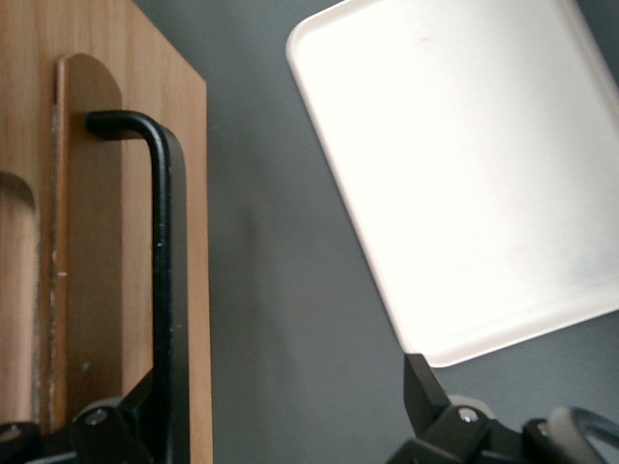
(1) Please determine whether the spot at (58, 448) is closer to the camera than the spot at (396, 446).
(1) No
(2) Yes
Solution: 2
(2) How far into the scene is the spot at (480, 86), counting from the camera?
(1) 0.564 meters
(2) 0.368 meters
Solution: 2
(3) Find the depth of the spot at (425, 236).
(1) 0.193 meters
(2) 0.371 meters
Solution: 2
(4) How far away from the viewer does the spot at (357, 346) sit?
(1) 0.379 meters
(2) 0.180 meters
(3) 0.798 meters
(4) 0.085 meters
Solution: 1
(5) distance camera the spot at (433, 58)
(1) 0.375 meters
(2) 0.150 meters
(3) 0.237 meters
Solution: 1
(6) Less than 0.8 meters from the camera: is that where the spot at (361, 50) is?
(1) Yes
(2) No
Solution: 1
